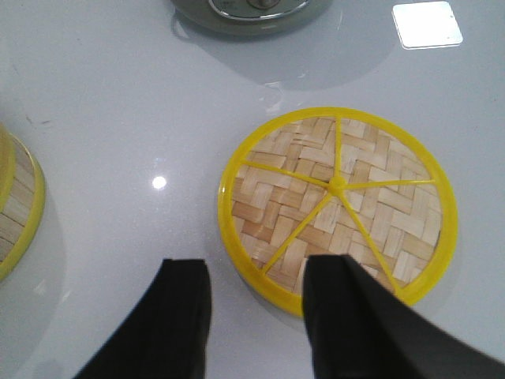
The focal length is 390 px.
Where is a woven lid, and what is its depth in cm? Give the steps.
Location: (374, 201)
Opposite edges: (219, 220), (453, 197)
Span in pixels = √((453 − 219)² + (220 − 197)²) = 235 px
Actual span ≈ 21.8 cm
Depth = focal length × actual span ÷ span in pixels = 390 × 21.8 ÷ 235 = 36.2 cm
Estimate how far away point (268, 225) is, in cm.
34.9
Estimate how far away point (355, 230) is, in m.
0.335
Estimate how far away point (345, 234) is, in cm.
33.4
